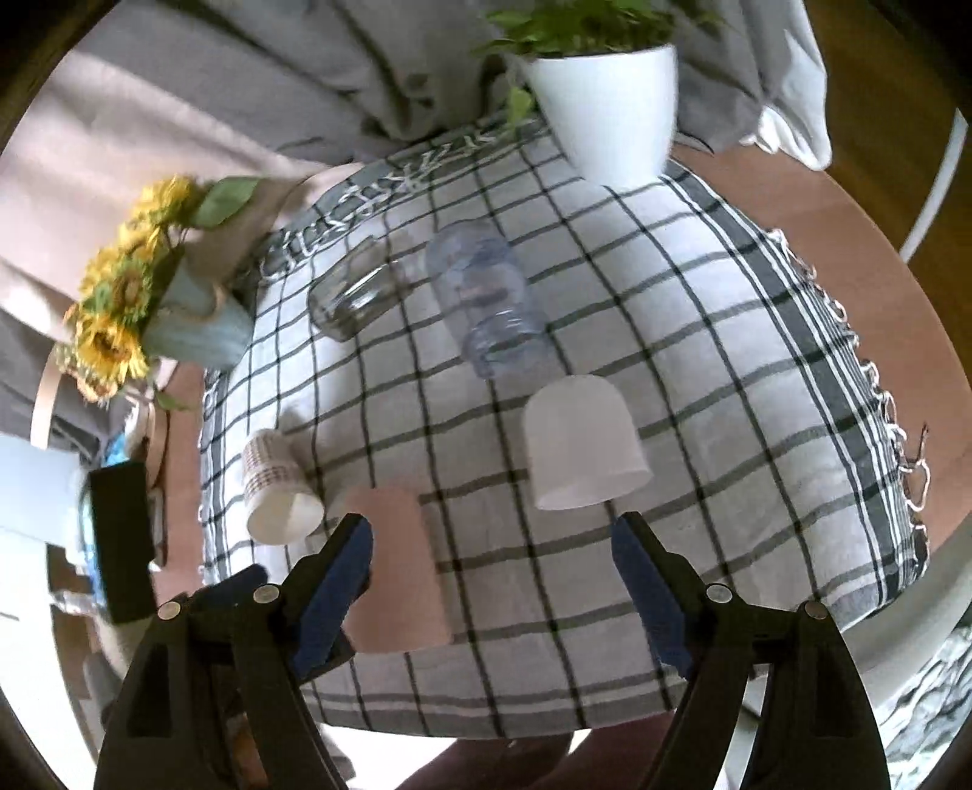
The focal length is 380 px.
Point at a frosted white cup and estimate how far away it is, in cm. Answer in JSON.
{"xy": [585, 454], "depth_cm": 18.5}
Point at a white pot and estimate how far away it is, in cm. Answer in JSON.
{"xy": [609, 108], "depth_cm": 21.3}
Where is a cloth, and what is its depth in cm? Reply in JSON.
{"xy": [754, 404], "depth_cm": 20.8}
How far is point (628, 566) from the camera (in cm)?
9.7
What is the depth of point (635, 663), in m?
0.185
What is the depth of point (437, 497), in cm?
26.8
